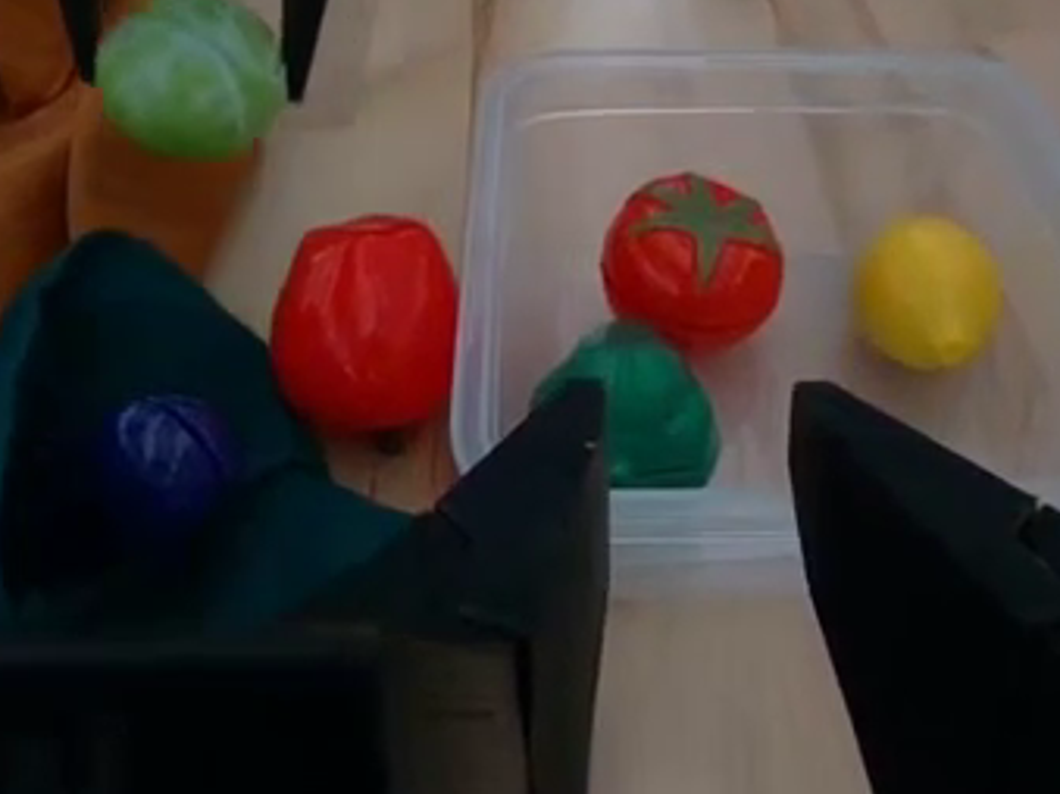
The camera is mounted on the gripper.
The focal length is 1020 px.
### Tell me how wide the lemon located at 927,289 is.
Approximately 43 millimeters.

### Tell me how far into the scene the tomato located at 692,257 sits, measured from the camera.
Approximately 282 millimeters.

### Find the distance between the tomato located at 692,257 and the lemon located at 927,289.
Approximately 68 millimeters.

### From the green pepper located at 636,404, how far is the red pepper located at 364,323?
Approximately 76 millimeters.

